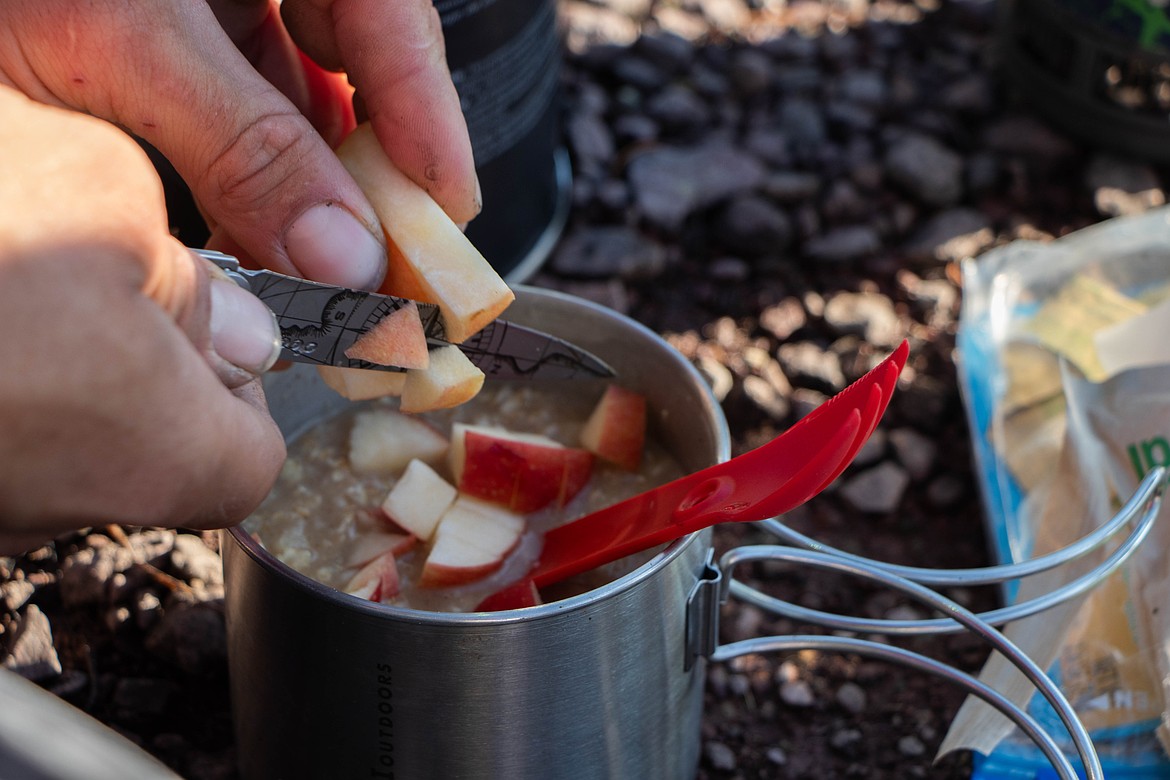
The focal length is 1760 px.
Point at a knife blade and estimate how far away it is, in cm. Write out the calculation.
Position in the image: (360, 309)
Opposite edges: (192, 249), (613, 372)
Size in pixels = √((613 − 192)² + (372 − 249)²) = 439 px
True size ≈ 8.2 cm
Depth = focal length × true size ÷ size in pixels = 1760 × 8.2 ÷ 439 = 32.9 cm
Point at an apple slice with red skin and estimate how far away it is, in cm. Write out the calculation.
Position in the image: (516, 467)
Opposite edges: (448, 455), (587, 481)
Size in pixels = √((587 − 448)² + (481 − 455)²) = 141 px
True size ≈ 3.1 cm
Depth = focal length × true size ÷ size in pixels = 1760 × 3.1 ÷ 141 = 38.7 cm
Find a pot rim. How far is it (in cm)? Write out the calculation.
Position in the image: (558, 604)
Opposite edges: (344, 607), (720, 407)
Size in pixels = √((720 − 344)² + (607 − 407)²) = 426 px
True size ≈ 7.6 cm
Depth = focal length × true size ÷ size in pixels = 1760 × 7.6 ÷ 426 = 31.4 cm
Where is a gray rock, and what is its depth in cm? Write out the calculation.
Position in the image: (689, 180)
Opposite edges: (634, 193), (762, 165)
Size in pixels = √((762 − 634)² + (193 − 165)²) = 131 px
True size ≈ 4.4 cm
Depth = focal length × true size ÷ size in pixels = 1760 × 4.4 ÷ 131 = 59.1 cm
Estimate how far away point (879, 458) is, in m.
0.491
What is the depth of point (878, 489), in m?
0.478
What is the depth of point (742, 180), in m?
0.587
